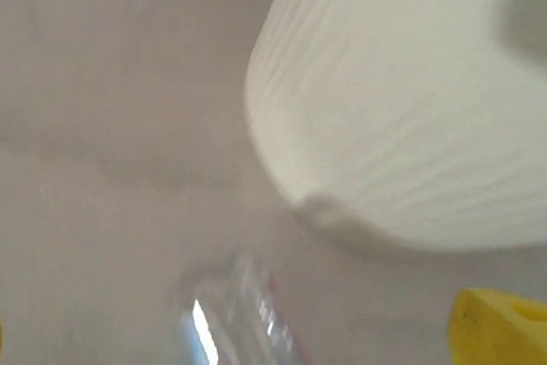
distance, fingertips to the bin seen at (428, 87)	12.6 centimetres.
